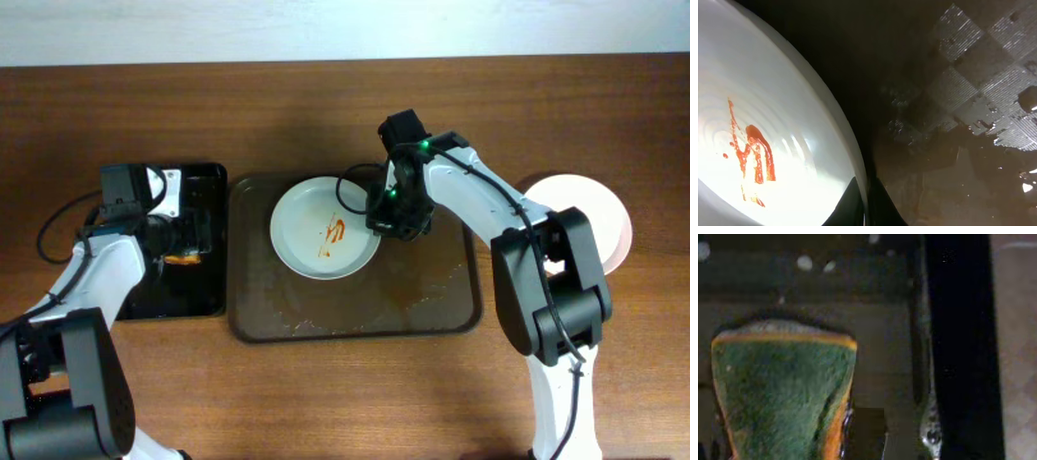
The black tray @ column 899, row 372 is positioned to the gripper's right.
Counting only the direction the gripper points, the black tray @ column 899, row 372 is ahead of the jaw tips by 45 mm.
